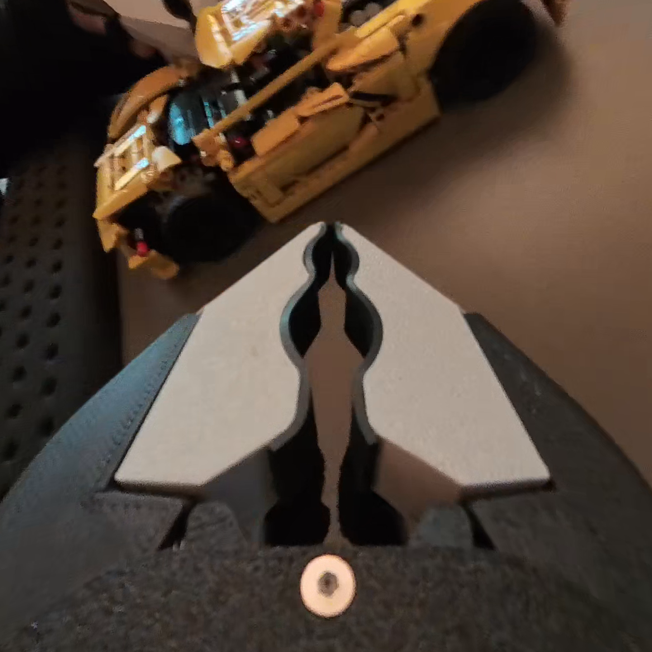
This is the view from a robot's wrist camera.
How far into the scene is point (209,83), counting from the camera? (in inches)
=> Around 9.2 inches
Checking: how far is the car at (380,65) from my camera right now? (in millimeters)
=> Around 184 millimeters
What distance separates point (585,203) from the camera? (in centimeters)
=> Around 16.7 centimeters
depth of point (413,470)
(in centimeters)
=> Around 6.9 centimeters
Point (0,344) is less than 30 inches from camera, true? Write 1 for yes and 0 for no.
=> 1
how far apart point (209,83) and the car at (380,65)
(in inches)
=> Around 4.1 inches
